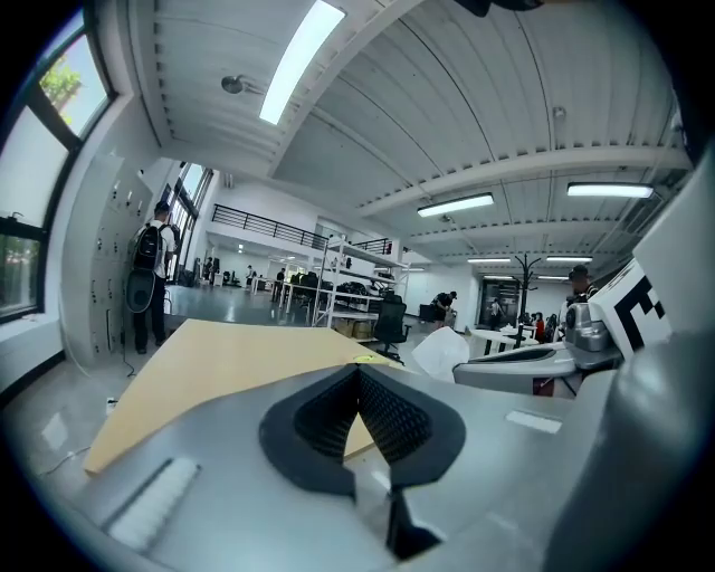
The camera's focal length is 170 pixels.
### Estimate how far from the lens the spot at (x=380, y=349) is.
3.02 m

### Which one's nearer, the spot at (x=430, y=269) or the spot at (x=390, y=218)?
the spot at (x=390, y=218)

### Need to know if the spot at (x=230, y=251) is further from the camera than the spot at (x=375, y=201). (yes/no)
yes

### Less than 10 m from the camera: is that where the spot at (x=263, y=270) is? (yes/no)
yes

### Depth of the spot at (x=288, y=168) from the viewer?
2.31 m

